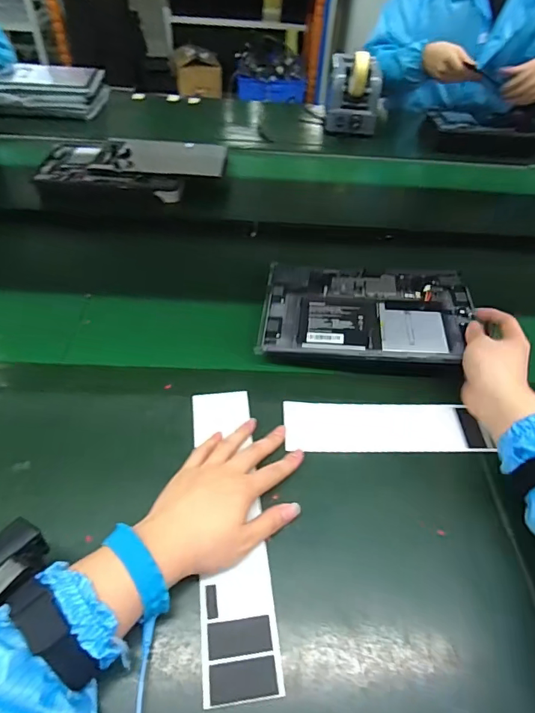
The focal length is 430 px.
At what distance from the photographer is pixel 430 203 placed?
1.074 metres

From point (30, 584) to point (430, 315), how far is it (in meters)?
0.478

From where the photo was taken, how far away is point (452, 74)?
3.133 feet

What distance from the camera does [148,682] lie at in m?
0.313

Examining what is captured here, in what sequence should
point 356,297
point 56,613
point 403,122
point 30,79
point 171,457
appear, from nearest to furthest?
point 56,613, point 171,457, point 356,297, point 30,79, point 403,122

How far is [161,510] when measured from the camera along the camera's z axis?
0.357 meters

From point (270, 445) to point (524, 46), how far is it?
1.246m

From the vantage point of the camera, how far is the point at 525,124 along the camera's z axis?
103.6cm

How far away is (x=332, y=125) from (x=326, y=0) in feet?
5.766

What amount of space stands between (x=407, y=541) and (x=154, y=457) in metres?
0.252

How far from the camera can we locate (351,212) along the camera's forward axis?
3.774 feet

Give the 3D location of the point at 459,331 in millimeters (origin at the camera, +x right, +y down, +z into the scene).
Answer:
(226, -29, 511)

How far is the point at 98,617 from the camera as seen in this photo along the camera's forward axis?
0.943 ft

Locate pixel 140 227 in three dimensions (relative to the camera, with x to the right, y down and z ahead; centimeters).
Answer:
(-23.6, -23.9, 80.6)

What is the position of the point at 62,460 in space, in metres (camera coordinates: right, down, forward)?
(-0.202, 0.103, 0.430)

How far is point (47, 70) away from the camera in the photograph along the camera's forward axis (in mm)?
1015

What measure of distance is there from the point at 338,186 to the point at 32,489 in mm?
1000

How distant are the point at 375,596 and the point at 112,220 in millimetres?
727

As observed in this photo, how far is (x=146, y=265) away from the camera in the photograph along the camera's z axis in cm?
85.9

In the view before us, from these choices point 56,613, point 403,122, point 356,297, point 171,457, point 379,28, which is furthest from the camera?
point 403,122

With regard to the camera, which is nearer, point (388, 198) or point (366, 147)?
point (388, 198)

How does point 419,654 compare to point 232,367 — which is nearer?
point 419,654

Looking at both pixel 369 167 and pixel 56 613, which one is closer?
pixel 56 613
